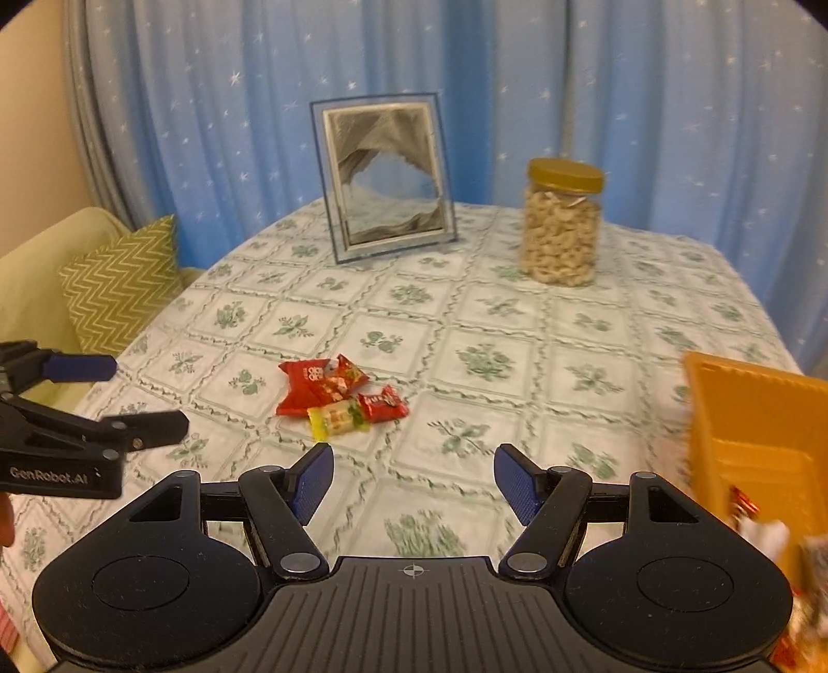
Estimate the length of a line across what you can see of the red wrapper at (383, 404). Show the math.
Actual size ≈ 3.2 cm
Opposite edges: (363, 411), (401, 399)
Apparent size = √((401 - 363)² + (411 - 399)²) = 40 px
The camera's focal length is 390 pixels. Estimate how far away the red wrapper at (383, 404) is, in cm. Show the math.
Depth = focal length · actual size / apparent size = 390 · 3.2 / 40 = 31.2 cm
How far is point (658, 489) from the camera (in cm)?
7.4
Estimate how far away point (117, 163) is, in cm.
87.3
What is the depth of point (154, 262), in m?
0.79
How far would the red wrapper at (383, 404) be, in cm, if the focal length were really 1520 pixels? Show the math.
Depth = focal length · actual size / apparent size = 1520 · 3.2 / 40 = 121.6 cm
